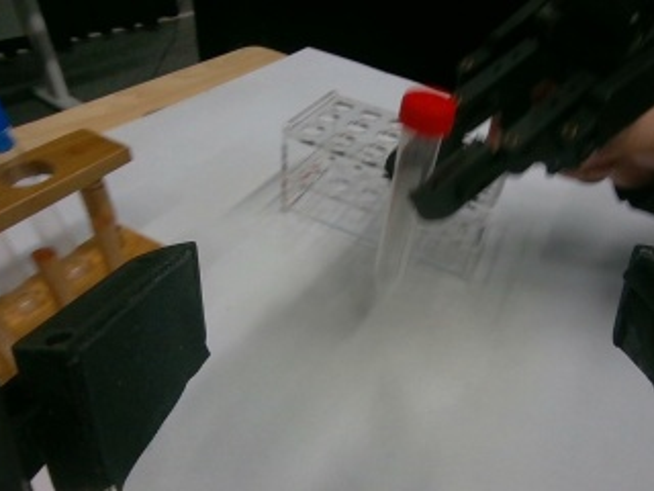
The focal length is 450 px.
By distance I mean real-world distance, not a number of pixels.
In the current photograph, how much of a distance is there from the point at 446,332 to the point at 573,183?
25.2 cm

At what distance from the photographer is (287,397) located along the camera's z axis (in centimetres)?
24.0

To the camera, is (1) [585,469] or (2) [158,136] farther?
(2) [158,136]

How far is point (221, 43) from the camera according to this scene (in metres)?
1.483

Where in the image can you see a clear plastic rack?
[364,166]

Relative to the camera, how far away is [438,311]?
29.0 cm

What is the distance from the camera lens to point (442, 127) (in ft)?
0.534

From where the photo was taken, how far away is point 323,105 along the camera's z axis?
34.3 centimetres

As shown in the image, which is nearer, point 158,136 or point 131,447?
point 131,447

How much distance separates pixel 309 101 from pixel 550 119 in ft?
1.243

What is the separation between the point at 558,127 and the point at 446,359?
0.151 metres

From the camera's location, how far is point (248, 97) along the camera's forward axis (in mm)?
505

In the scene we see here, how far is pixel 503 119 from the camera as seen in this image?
216mm

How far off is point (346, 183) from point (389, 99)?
0.241 metres

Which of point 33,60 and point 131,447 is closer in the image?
point 131,447

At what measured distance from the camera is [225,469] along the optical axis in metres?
0.212

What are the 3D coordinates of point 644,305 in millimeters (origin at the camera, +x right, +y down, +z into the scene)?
(58, 11, 76)

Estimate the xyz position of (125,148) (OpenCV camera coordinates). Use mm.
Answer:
(-109, -53, 252)
